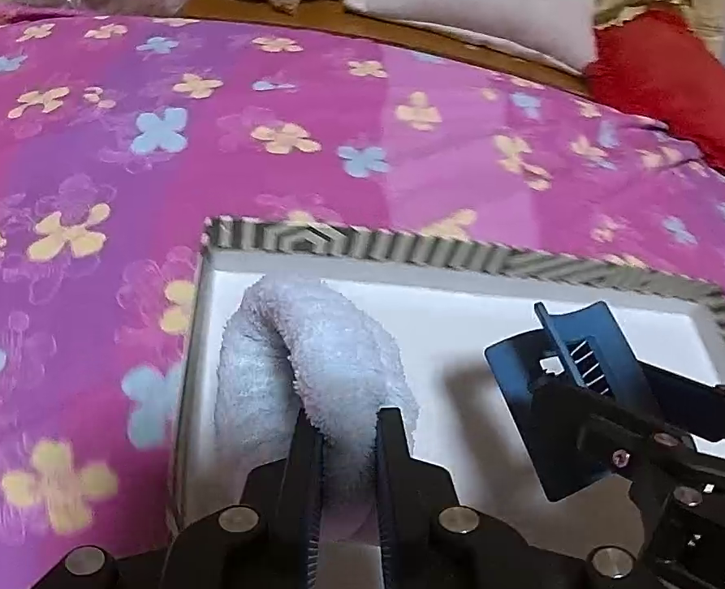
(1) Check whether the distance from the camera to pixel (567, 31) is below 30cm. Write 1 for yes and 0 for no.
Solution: 0
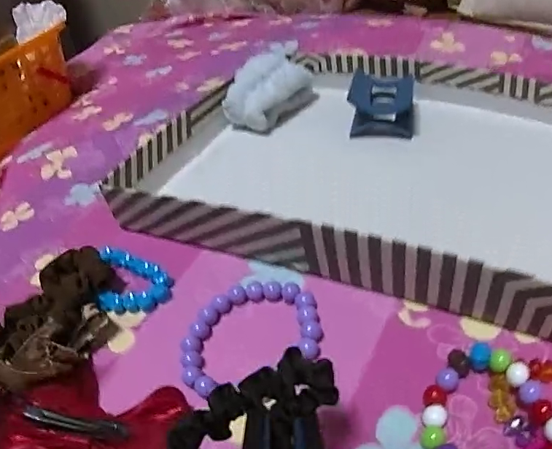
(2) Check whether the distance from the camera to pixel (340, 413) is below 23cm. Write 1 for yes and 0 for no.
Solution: 1
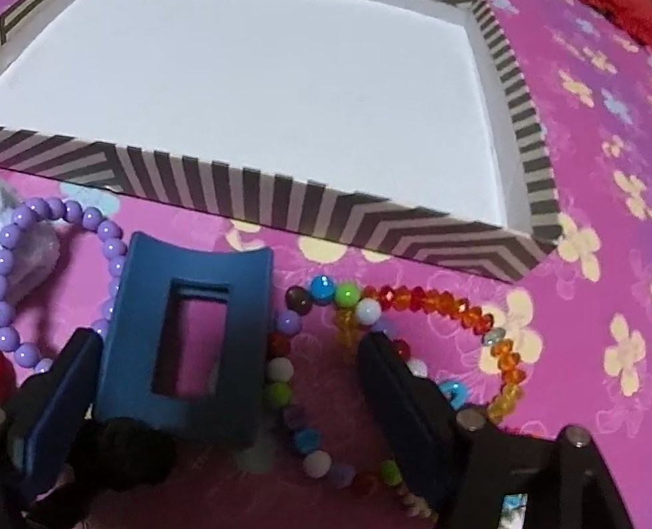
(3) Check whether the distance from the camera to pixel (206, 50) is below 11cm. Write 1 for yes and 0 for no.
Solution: 0
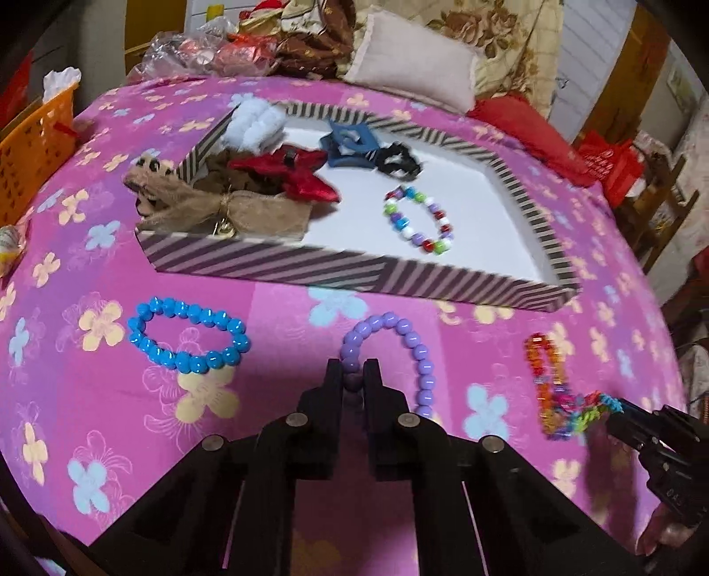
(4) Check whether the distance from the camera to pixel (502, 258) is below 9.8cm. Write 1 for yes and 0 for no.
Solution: 0
